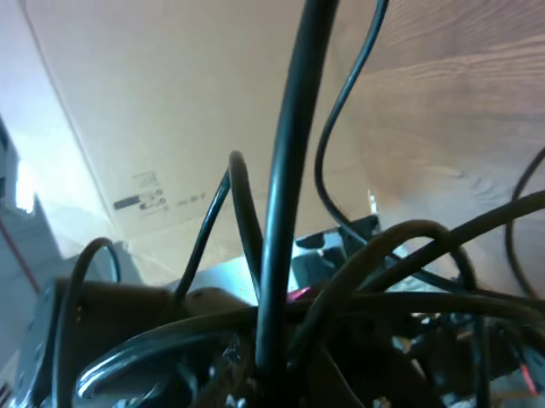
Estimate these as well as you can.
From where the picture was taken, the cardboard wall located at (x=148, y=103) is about 88.3 centimetres away.
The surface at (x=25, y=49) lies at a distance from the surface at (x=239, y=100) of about 47.3 centimetres.
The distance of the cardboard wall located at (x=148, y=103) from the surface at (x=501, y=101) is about 74.5 centimetres.
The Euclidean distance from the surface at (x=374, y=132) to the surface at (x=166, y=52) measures 51.4 centimetres.
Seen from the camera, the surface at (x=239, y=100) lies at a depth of 91.6 centimetres.
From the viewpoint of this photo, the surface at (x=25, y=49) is 82.4 centimetres away.
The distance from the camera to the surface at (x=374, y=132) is 80.2 centimetres.
